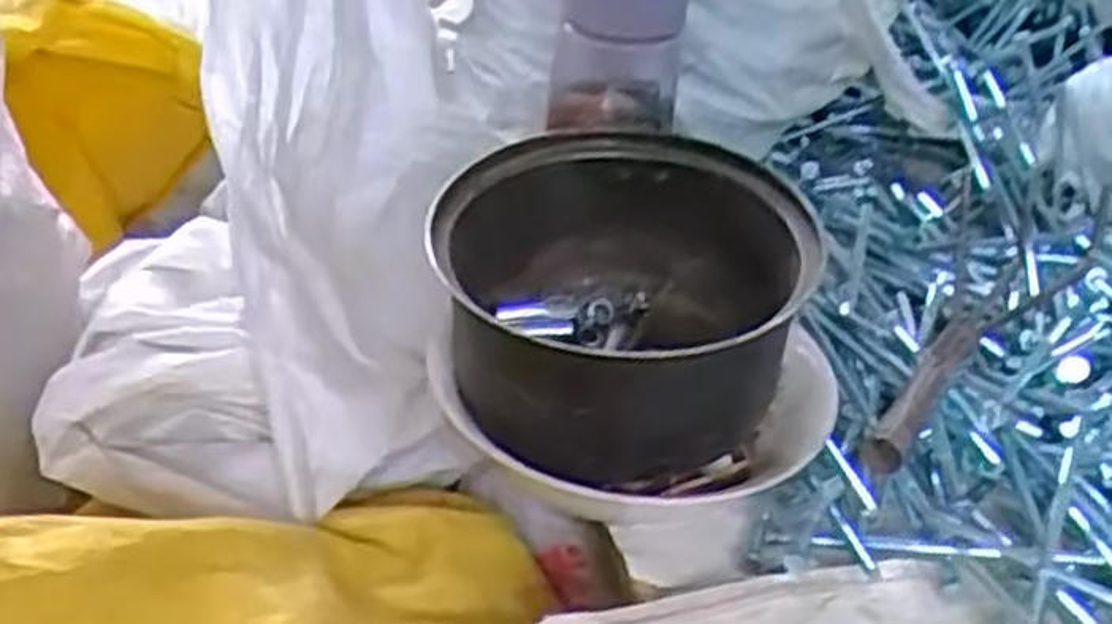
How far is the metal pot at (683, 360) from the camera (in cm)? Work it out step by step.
Endpoints: (428, 259), (827, 259)
Real size ≈ 19.6 cm
Size in pixels = 827 − 428 = 399 px
Focal length ≈ 1140 px
Distance from the camera = focal length × real size ÷ size in pixels = 1140 × 19.6 ÷ 399 = 56.0 cm
